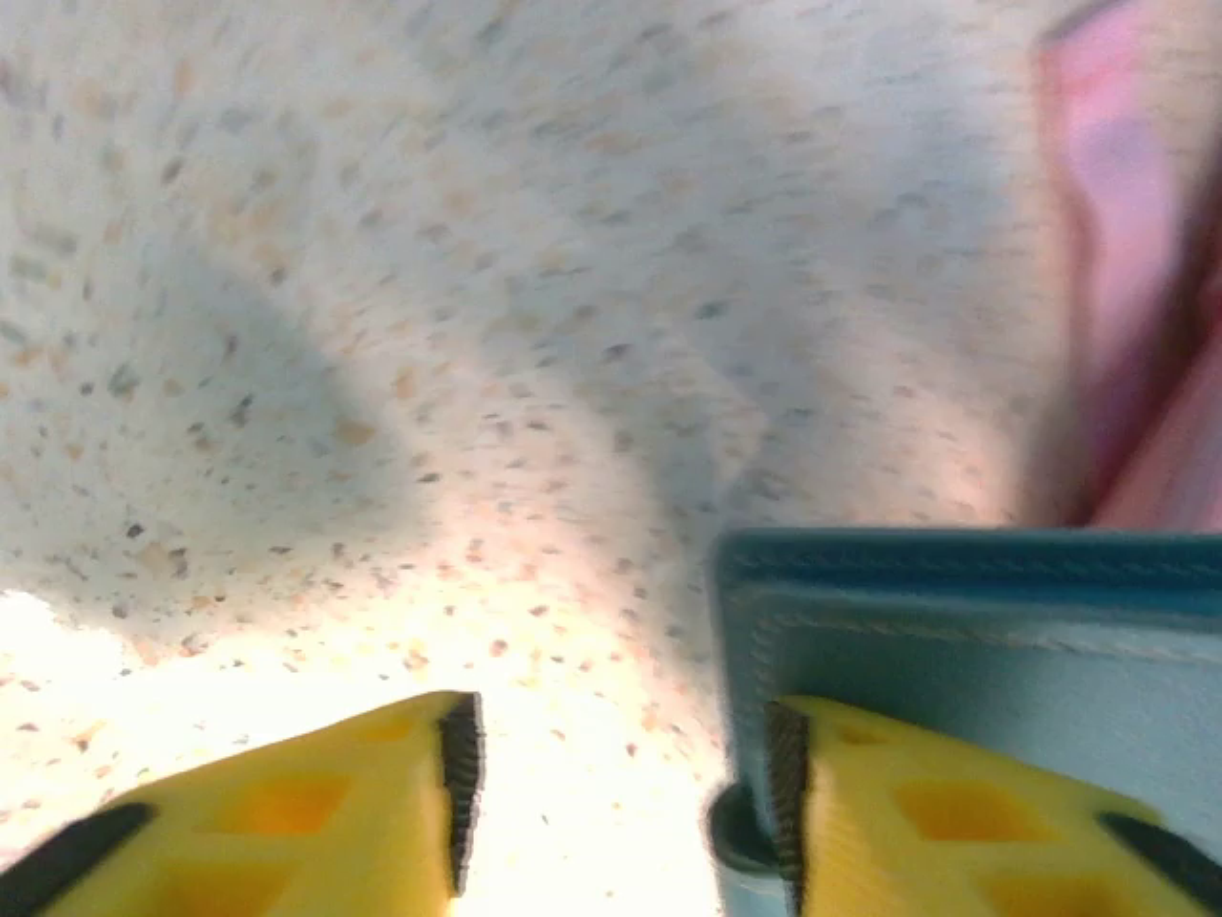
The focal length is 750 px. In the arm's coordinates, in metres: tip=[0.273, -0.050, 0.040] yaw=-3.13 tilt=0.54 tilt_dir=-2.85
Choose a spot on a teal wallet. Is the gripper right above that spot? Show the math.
Teal wallet: at (1062, 648)
Going straight down, the gripper lands at: (509, 600)
Error right in the image ≈ 0.031 m
Error up in the image ≈ 0.021 m, ignoring height (the point only appears below the landing spot because of the viewpoint)
Image right, in the arm's axes = (cos(yaw), sin(yaw)) = (cos(-3.13), sin(-3.13)) = (-1.000, -0.012)
Image up, in the arm's axes = (-sin(yaw), cos(yaw)) = (0.012, -1.000)
Move = error right · image right + error up · image up = 0.031 · (-1.000, -0.012) + 0.021 · (0.012, -1.000) = (-0.031, -0.021) m
New position = tip + move = (0.273, -0.050) + (-0.031, -0.021) = (0.242, -0.071) m
Distance to move = √((-0.031)² + (-0.021)²) = 0.037 m
Lined up (within 0.02 m)? 0.037 ≥ 0.02, so no
